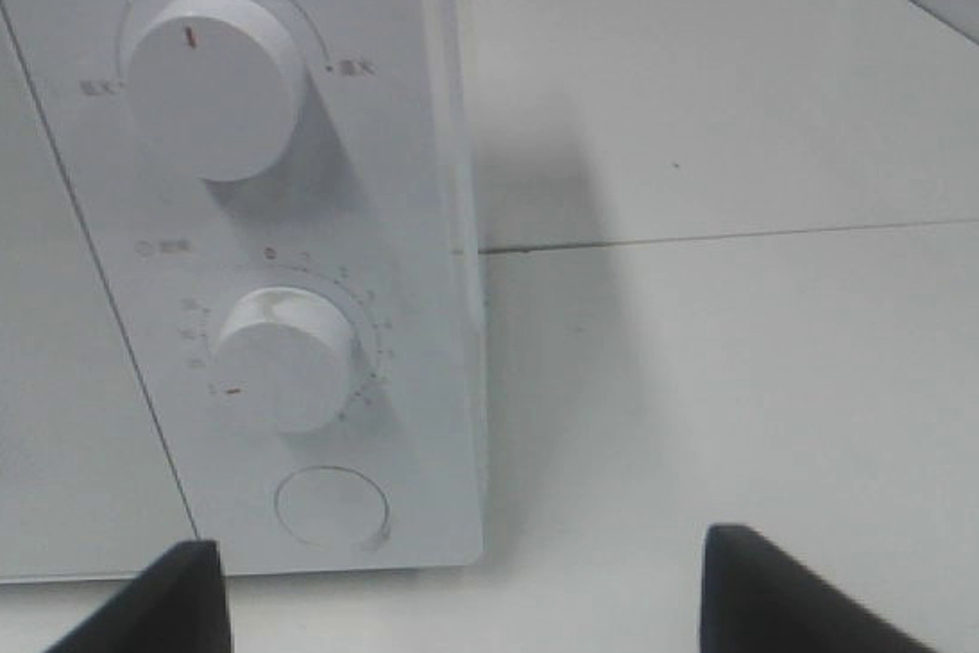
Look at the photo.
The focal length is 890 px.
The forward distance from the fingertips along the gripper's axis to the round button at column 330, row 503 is 146 mm.
